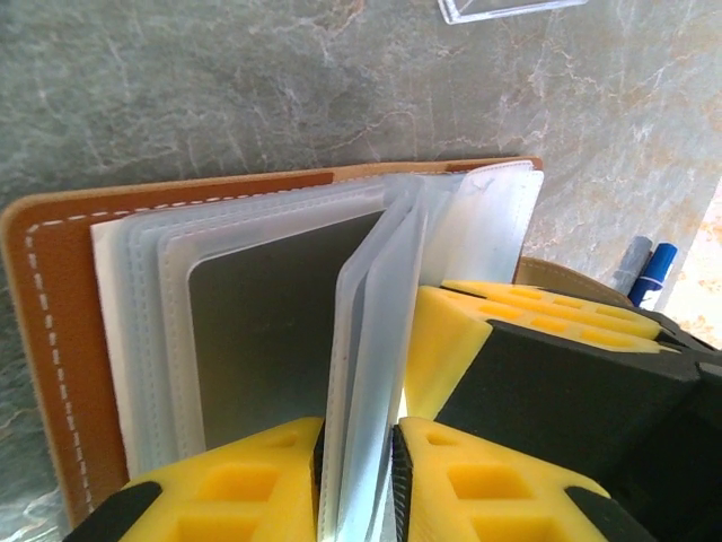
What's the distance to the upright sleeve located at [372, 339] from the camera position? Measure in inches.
3.5
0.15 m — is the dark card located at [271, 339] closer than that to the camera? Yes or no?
yes
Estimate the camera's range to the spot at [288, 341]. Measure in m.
0.106
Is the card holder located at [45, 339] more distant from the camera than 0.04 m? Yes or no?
yes
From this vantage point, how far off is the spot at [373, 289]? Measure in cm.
8.6
